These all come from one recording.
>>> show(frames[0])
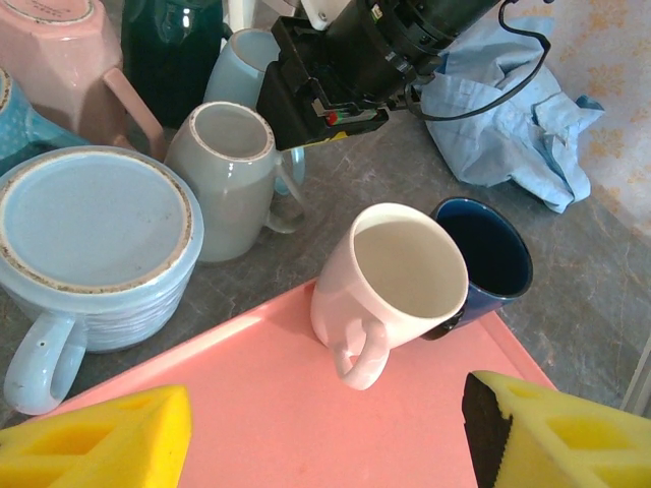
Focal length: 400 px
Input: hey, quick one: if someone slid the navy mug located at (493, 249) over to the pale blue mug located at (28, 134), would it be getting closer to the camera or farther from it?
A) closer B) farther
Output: A)
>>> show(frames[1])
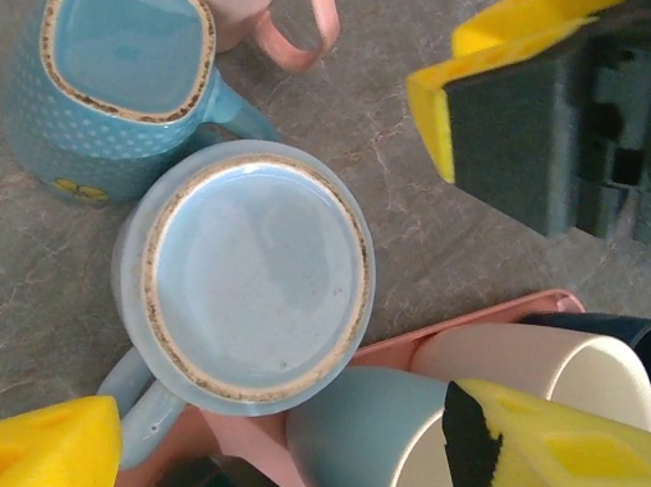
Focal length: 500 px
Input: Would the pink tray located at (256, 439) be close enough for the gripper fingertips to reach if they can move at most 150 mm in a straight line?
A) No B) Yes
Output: A)
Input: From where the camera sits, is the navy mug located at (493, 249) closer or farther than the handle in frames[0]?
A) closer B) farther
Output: B)
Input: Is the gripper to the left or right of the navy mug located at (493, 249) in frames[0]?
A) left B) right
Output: A)
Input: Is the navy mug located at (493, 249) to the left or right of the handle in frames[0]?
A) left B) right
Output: B)
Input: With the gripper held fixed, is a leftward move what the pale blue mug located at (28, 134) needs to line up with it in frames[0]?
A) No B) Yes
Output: A)
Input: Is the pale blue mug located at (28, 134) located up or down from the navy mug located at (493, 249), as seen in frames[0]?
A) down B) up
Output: B)
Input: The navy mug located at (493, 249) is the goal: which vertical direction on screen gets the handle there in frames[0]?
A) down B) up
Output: B)
